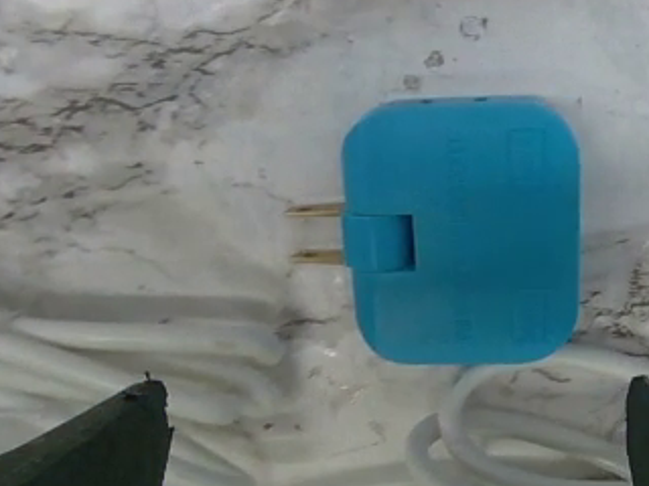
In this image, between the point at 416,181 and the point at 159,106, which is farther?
the point at 159,106

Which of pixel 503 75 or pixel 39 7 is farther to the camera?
pixel 39 7

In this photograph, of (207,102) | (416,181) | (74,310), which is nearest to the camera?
(416,181)

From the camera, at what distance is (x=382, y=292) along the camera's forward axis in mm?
196

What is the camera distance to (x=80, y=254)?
230 mm

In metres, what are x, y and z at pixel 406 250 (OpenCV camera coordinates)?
(0.020, 0.002, 0.193)

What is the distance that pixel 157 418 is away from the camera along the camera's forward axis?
14.7 centimetres

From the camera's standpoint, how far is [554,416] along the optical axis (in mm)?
214

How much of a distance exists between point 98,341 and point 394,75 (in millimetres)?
99

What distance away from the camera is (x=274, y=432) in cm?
23.5

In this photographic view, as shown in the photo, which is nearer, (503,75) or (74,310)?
(503,75)

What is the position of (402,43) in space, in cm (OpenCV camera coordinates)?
(1.9, -4.8, 19.4)

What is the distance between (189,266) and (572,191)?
0.106m

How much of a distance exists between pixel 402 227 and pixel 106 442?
0.301 ft

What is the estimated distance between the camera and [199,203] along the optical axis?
8.59 inches

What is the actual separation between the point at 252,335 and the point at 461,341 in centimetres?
5.4

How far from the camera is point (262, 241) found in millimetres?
217

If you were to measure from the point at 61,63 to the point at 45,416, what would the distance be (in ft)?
0.293

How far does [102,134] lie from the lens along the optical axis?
219mm

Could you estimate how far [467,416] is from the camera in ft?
0.712

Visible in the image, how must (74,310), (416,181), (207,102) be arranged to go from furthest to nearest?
(74,310), (207,102), (416,181)

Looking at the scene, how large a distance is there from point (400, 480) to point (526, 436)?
0.041 metres

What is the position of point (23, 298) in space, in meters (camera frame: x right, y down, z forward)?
(-0.085, 0.016, 0.239)
